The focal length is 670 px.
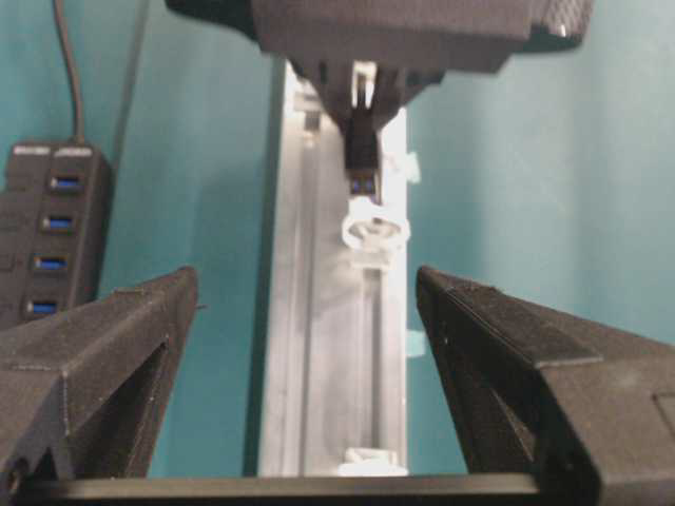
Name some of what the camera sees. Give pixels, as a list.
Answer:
- ring [374, 226]

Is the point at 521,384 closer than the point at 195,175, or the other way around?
the point at 521,384

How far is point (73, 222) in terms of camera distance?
12.55 inches

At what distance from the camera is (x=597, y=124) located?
1.161ft

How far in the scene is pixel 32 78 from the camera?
37.0 cm

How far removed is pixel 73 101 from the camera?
1.158 feet

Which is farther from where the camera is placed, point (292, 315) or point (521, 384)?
point (292, 315)

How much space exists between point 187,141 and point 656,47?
26.3 cm

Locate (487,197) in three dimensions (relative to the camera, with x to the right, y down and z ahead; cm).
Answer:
(8.2, -2.7, 33.9)

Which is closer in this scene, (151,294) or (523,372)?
(523,372)

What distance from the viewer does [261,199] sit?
1.114 ft

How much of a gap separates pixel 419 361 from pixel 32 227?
193mm

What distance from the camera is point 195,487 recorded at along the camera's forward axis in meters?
0.07

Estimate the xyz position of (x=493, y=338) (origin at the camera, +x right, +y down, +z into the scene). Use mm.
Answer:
(25, 13, 102)

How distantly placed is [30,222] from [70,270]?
0.03m

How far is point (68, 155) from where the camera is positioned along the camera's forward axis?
0.33 meters

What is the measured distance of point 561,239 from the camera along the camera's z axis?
0.33 m

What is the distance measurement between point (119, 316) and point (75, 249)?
221mm
